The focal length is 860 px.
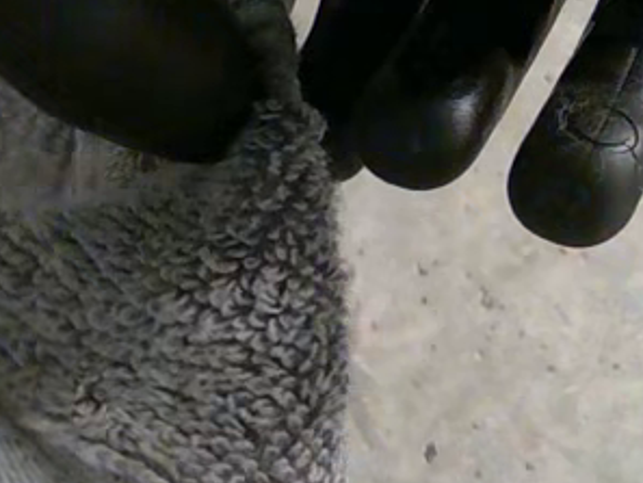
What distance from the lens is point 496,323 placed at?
77.5 cm

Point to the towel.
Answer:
[165,364]

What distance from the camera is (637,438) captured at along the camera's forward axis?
0.781 meters

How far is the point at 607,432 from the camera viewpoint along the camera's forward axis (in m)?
0.773

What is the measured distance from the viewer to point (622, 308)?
83.0 centimetres

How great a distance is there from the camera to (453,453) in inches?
28.24

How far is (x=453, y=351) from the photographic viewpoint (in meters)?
0.751

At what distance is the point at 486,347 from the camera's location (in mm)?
763

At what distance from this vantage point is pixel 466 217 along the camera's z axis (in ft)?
2.642
